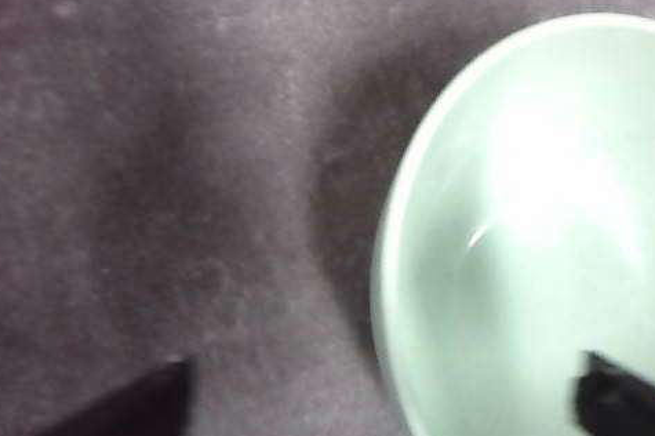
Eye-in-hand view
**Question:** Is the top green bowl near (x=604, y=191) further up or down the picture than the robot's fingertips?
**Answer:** Up

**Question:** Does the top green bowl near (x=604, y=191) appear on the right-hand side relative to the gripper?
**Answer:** Yes

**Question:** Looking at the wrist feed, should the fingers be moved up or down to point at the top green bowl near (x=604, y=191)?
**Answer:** Up

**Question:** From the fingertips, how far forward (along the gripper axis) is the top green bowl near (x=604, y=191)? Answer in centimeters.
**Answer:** 8.7 cm

